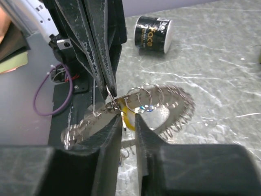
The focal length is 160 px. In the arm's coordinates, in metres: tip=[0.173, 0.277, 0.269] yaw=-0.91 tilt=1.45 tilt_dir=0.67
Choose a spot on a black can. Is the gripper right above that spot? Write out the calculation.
Black can: at (153, 29)
Where the gripper would land: (144, 166)
Offset right in the image ≈ 0.044 m
Offset up in the image ≈ 0.357 m
Image right, in the arm's axes = (cos(yaw), sin(yaw)) = (cos(-0.91), sin(-0.91)) = (0.614, -0.790)
Image up, in the arm's axes = (-sin(yaw), cos(yaw)) = (0.790, 0.614)
Move = offset right · image right + offset up · image up = 0.044 · (0.614, -0.790) + 0.357 · (0.790, 0.614) = (0.309, 0.184) m
Target = tip + move = (0.173, 0.277) + (0.309, 0.184) = (0.482, 0.461) m
Length of the move = √(0.309² + 0.184²) = 0.360 m
Lined up (within 0.02 m)? 0.360 ≥ 0.02, so no
